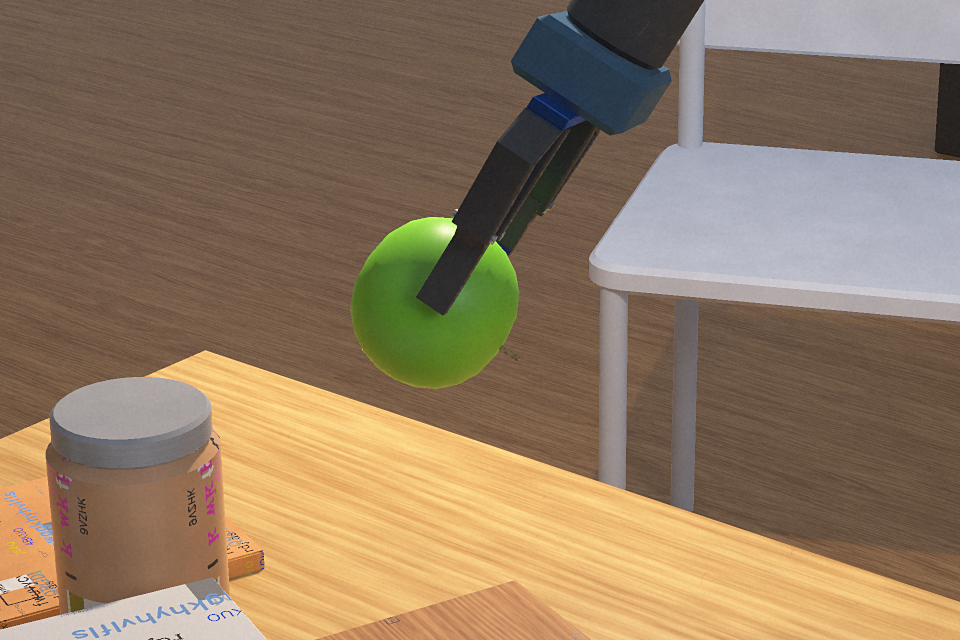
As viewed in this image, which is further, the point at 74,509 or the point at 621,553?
the point at 621,553

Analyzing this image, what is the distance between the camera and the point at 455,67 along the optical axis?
15.099 ft

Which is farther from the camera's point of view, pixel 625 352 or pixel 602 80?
pixel 625 352

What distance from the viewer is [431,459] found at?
133.7 cm

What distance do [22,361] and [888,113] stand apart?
1791 millimetres

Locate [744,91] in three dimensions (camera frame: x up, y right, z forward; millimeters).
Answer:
(436, 505, 4422)

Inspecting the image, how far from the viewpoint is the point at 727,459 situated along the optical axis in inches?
115.09

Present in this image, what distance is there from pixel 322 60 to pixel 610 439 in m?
2.445

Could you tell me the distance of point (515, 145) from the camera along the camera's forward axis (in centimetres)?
99.5

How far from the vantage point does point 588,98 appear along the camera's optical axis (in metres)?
1.022

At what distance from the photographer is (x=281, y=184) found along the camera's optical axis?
3946mm

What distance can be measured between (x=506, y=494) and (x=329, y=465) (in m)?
0.109

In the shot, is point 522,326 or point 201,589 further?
point 522,326

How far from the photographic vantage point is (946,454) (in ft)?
9.608

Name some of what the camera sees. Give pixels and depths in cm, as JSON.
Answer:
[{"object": "jar", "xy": [134, 491], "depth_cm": 102.9}]

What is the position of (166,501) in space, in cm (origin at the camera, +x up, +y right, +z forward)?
(-8.1, -14.0, 103.6)

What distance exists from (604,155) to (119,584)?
10.088 ft

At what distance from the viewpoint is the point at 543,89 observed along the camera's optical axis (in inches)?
40.53
